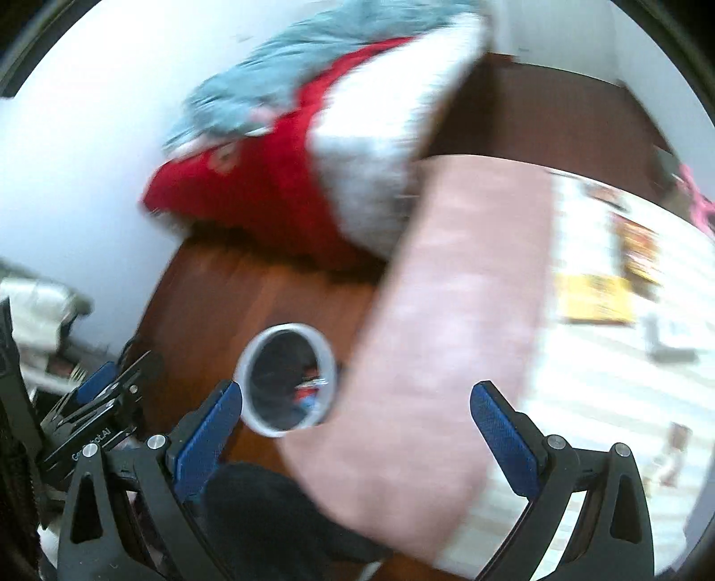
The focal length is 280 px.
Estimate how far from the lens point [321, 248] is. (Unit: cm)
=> 77.5 cm
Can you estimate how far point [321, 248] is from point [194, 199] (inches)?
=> 26.5 in
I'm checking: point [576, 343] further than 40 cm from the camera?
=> No
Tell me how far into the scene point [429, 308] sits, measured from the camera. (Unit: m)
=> 0.304 m
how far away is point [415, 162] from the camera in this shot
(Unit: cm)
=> 47.2 cm
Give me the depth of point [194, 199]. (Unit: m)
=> 0.965 m
